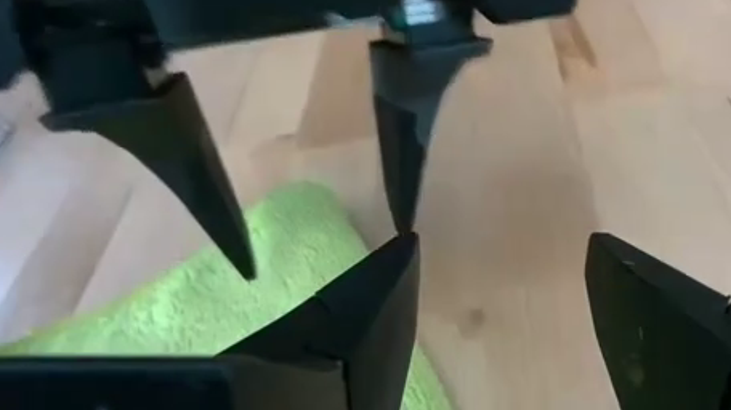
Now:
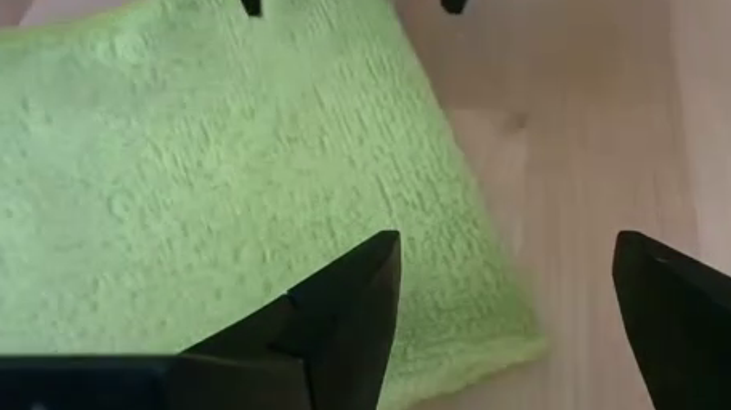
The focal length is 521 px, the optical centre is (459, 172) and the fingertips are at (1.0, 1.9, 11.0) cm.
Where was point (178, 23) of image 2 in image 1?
[199, 286]
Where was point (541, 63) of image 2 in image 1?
[489, 259]
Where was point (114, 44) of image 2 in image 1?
[151, 312]
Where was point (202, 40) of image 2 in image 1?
[218, 297]
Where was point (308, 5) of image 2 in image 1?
[295, 256]
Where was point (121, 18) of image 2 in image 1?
[155, 290]
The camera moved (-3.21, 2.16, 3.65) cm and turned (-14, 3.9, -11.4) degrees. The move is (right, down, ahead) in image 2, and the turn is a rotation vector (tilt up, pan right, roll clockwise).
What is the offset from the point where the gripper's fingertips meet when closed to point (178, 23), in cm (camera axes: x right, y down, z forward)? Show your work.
Match in image 1: (199, 286)
Lens distortion: small
With the camera's turn undone = (199, 286) rotated by (14, -3.9, 11.4) degrees = (151, 101)
Disparity in y = 101 - 23 = 78 px
Pixels from centre = 101 - 172 = -71 px
Depth = (focal length · move down - pixels from centre · move ahead) / disparity = (521 · 2.16 - (-71) · 3.65) / 78 = (1125.36 - (-259.15)) / 78 = 1384.51 / 78 = 17.8 cm
Right of the camera = (x - centre x) · depth / focal length = (178 - 459) · 17.8 / 521 = -9.6 cm
Down from the camera = (y - centre y) · depth / focal length = (23 - 172) · 17.8 / 521 = -5.1 cm
Offset = (right, down, depth) - fingertips = (-9.6, -5.1, 17.8) - (1.0, 1.9, 11.0) = (-10.6, -7.0, 6.8) cm
Is that point where the fingertips would close? no
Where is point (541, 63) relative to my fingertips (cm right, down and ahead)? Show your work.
Match in image 1: (489, 259)
Lens distortion: small
With the camera's turn undone = (489, 259) rotated by (14, -3.9, 11.4) degrees = (448, 132)
Disparity in x = 448 - 541 = -93 px
Pixels from centre = 448 - 459 = -11 px
Depth = (focal length · move right - pixels from centre · move ahead) / disparity = (521 · (-3.21) - (-11) · 3.65) / (-93) = (-1672.41 - (-40.15)) / (-93) = -1632.26 / (-93) = 17.6 cm
Right of the camera = (x - centre x) · depth / focal length = (541 - 459) · 17.6 / 521 = 2.8 cm
Down from the camera = (y - centre y) · depth / focal length = (63 - 172) · 17.6 / 521 = -3.7 cm
Offset = (right, down, depth) - fingertips = (2.8, -3.7, 17.6) - (1.0, 1.9, 11.0) = (1.8, -5.6, 6.6) cm
Is that point where the fingertips would close? no
